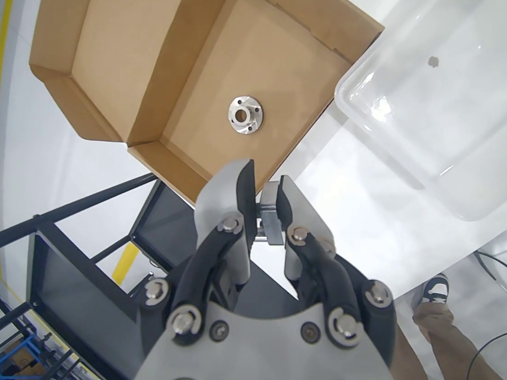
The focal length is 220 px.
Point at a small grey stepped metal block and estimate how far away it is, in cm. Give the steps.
Pixel: (270, 214)
Edges: (265, 183), (270, 245)
Apparent span = sqrt((270 - 265)**2 + (245 - 183)**2) = 62 px
Actual span ~ 3.7 cm
Distance from the camera = focal length * actual span / apparent span = 220 * 3.7 / 62 = 13.1 cm
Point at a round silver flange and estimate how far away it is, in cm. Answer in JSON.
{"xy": [245, 115], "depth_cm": 33.5}
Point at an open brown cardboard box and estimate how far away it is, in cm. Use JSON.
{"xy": [147, 52], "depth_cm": 29.4}
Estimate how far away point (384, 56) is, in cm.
26.1
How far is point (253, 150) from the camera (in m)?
0.349
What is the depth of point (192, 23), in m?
0.284
